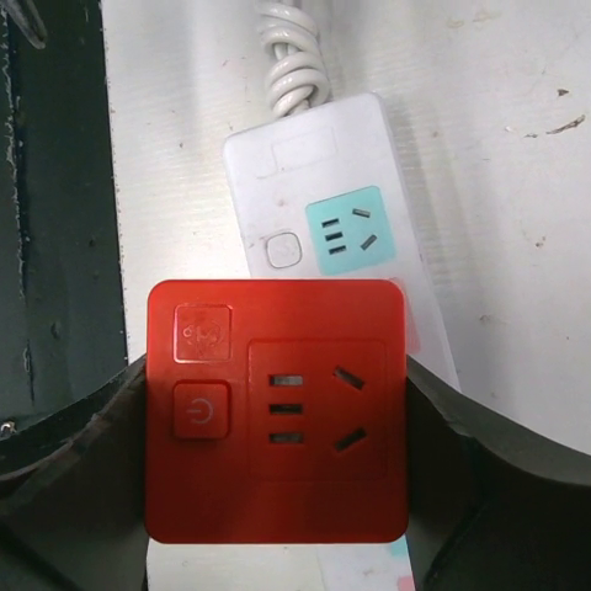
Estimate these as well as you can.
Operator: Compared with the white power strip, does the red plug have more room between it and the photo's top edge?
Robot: yes
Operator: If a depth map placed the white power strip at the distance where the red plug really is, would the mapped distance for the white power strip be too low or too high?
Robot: too low
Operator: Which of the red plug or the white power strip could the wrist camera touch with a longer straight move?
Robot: the white power strip
